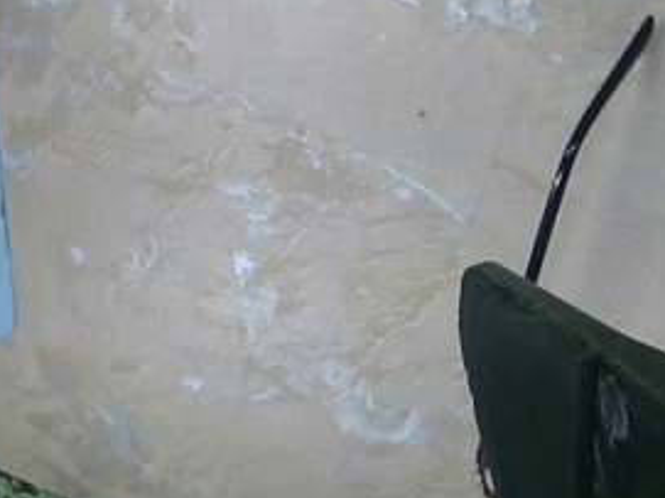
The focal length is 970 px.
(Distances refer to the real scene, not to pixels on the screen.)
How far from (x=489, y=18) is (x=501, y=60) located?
0.045 ft

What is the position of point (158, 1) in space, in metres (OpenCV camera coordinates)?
(-0.065, -0.092, 0.349)

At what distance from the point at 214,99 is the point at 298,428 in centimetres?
12.4

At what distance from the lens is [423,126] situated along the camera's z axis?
32.2 cm

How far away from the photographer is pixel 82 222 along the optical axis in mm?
381

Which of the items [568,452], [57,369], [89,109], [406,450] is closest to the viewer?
[568,452]

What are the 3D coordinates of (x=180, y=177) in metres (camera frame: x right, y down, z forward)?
(-0.058, -0.027, 0.360)

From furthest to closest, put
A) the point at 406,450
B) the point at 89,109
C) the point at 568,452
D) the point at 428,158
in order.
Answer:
the point at 89,109
the point at 406,450
the point at 428,158
the point at 568,452

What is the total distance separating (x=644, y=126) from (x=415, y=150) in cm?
7.1

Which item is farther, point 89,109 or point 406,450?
point 89,109

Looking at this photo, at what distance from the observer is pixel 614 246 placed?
30.7cm

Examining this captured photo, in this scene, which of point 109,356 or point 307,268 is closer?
point 307,268

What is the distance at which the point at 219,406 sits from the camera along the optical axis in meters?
0.372

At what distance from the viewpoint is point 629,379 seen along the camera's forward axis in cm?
10.0

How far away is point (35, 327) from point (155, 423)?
0.221 ft

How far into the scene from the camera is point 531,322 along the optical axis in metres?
0.125

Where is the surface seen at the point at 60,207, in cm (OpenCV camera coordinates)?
(-11.1, -1.7, 38.3)

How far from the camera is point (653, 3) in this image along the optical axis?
0.949 ft

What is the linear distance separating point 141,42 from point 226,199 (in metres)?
0.068

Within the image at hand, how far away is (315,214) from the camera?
1.122ft

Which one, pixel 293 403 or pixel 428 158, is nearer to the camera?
pixel 428 158

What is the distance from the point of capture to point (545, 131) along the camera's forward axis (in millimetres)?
308
